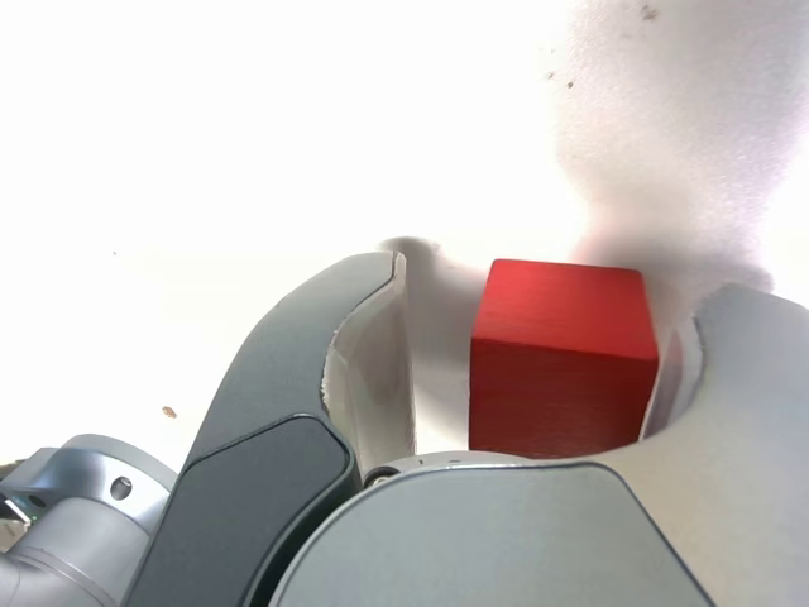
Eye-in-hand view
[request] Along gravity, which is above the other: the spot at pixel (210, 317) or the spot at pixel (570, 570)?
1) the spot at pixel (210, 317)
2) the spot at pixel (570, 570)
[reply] 2
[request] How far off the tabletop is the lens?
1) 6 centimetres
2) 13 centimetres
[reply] 2
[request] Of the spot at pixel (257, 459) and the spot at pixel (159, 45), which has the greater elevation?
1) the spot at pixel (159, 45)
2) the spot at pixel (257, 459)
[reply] 2
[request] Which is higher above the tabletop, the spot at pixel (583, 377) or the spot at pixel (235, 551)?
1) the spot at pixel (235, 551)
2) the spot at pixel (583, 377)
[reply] 1
